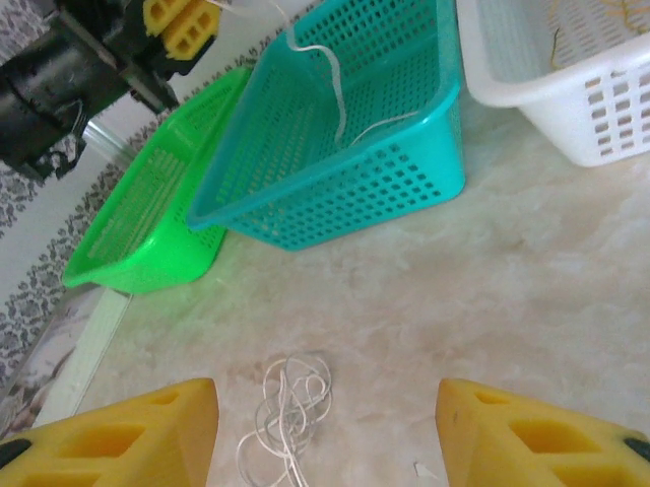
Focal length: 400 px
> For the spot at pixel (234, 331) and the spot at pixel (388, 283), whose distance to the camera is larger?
The spot at pixel (234, 331)
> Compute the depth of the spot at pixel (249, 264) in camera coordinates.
46.1 cm
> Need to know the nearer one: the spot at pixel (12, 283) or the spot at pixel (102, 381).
The spot at pixel (102, 381)
